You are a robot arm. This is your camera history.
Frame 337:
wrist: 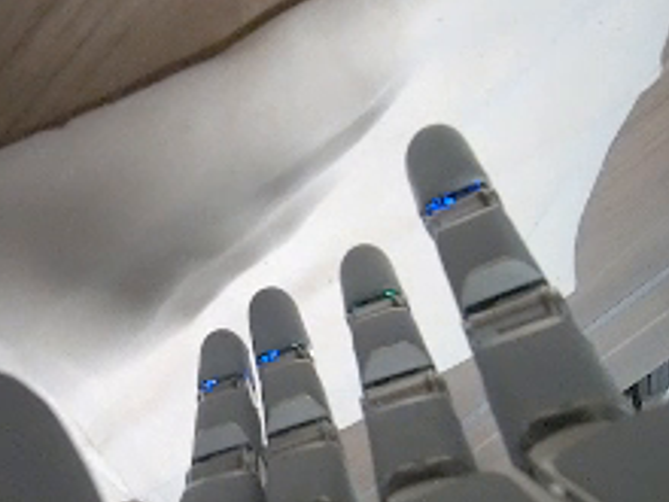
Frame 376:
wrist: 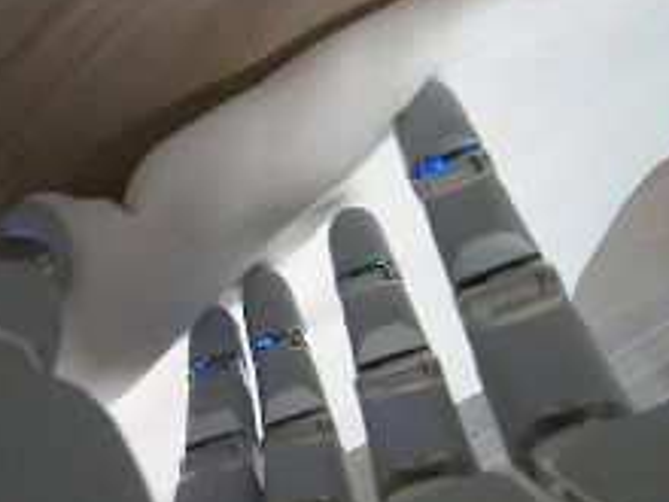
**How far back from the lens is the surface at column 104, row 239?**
The camera is 13.8 cm from the surface at column 104, row 239.

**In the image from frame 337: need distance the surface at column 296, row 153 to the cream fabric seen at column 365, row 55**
Close to 2.6 cm.

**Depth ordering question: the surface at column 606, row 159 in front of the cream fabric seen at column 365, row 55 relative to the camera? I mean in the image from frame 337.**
Nope.

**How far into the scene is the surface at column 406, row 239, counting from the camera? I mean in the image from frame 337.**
Roughly 25.8 cm.

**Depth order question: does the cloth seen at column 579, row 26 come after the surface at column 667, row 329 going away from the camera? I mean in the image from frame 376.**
Nope.

